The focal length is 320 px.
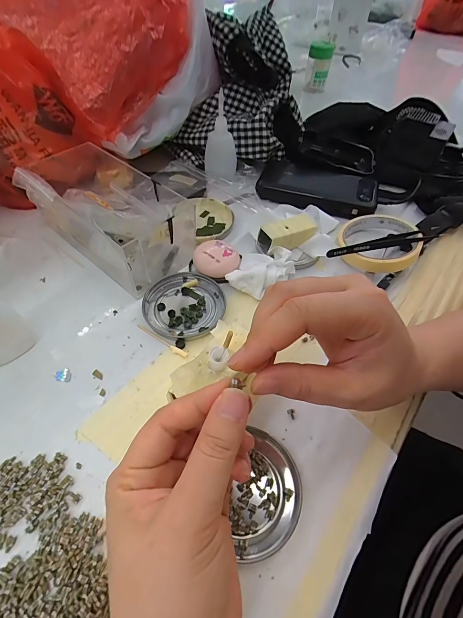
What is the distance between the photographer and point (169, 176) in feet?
1.466

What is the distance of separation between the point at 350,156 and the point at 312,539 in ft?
1.565

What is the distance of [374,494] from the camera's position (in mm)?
226

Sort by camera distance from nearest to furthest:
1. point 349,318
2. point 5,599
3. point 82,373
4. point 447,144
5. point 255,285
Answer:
point 349,318 < point 5,599 < point 82,373 < point 255,285 < point 447,144

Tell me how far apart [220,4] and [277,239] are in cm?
58.0

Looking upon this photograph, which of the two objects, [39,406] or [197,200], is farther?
[197,200]

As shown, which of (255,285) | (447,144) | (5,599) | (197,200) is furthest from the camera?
(447,144)

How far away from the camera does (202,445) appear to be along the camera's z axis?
0.142 m

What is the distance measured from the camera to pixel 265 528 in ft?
0.680

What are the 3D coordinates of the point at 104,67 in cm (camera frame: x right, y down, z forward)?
(-13.0, -24.7, 32.3)

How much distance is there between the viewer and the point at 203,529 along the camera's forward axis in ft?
0.418

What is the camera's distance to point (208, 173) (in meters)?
0.438

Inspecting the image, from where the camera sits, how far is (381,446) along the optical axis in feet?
0.793

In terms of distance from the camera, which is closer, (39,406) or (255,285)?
(39,406)

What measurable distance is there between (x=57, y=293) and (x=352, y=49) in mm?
1099

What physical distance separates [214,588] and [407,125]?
0.557 m

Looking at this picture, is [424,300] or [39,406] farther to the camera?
[424,300]

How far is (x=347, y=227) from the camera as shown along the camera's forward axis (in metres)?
0.384

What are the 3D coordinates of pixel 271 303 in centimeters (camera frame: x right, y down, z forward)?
(2.1, -0.3, 16.7)

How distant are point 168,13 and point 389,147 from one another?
1.093 ft

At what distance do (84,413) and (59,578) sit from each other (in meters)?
0.099

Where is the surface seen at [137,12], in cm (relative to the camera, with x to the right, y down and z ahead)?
(-9.6, -30.2, 32.3)

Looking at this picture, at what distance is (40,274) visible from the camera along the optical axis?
0.338 m
